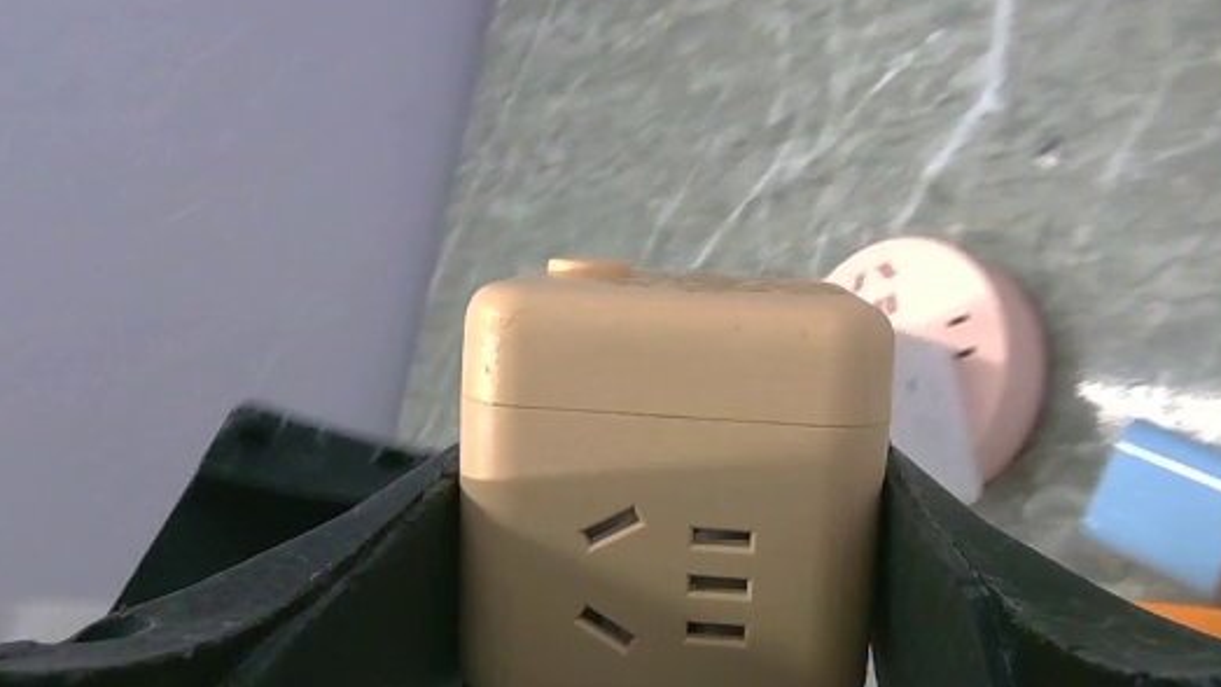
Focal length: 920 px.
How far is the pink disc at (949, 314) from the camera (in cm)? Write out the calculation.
Real size ≈ 8.8 cm
Endpoints: (891, 239), (1034, 423)
Size in the image = √((1034 − 891)² + (423 − 239)²) = 233 px
Distance from the camera = focal length × real size ÷ size in the image = 920 × 8.8 ÷ 233 = 34.7 cm
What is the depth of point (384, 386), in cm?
76.0
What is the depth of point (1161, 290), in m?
0.310
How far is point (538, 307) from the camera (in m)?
0.115
